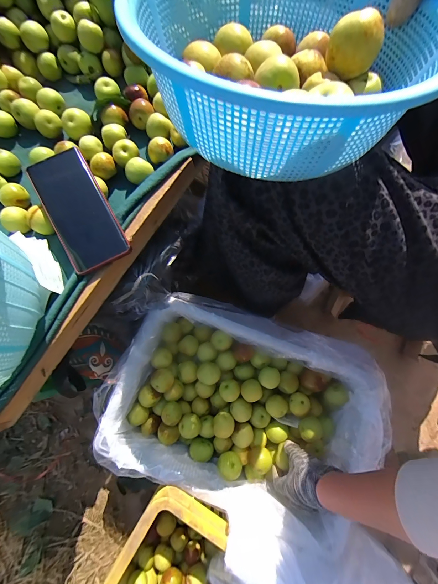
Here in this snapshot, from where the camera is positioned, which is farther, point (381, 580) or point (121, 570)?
point (381, 580)

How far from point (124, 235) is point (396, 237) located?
12.97 inches

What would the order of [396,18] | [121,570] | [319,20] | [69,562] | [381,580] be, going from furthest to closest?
1. [69,562]
2. [381,580]
3. [121,570]
4. [319,20]
5. [396,18]

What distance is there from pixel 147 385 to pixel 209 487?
7.82 inches

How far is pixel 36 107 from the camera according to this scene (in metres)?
0.386

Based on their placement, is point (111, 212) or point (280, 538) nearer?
point (111, 212)

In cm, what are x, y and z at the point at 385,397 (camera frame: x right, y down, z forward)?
(27.2, 17.2, 41.6)

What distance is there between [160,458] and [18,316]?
32.8cm

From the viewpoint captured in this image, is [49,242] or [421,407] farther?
[421,407]

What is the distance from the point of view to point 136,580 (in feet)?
1.509

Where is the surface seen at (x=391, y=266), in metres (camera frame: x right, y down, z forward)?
(0.202, -0.029, 0.298)

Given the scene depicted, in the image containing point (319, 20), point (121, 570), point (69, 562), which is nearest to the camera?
point (319, 20)

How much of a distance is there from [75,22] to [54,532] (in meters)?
1.003

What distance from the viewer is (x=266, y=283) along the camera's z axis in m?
0.394

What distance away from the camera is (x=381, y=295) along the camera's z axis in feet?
1.102

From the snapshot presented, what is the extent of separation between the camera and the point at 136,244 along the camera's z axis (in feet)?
1.213

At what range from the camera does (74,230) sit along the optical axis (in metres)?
0.333

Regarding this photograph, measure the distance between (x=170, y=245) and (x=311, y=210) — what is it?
23.1 cm

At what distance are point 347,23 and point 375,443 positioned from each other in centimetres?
52.7

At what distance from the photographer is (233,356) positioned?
0.507m

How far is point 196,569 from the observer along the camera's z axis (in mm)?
470

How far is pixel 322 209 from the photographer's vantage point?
11.27 inches

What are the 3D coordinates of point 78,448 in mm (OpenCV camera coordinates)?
(-353, 396, 642)
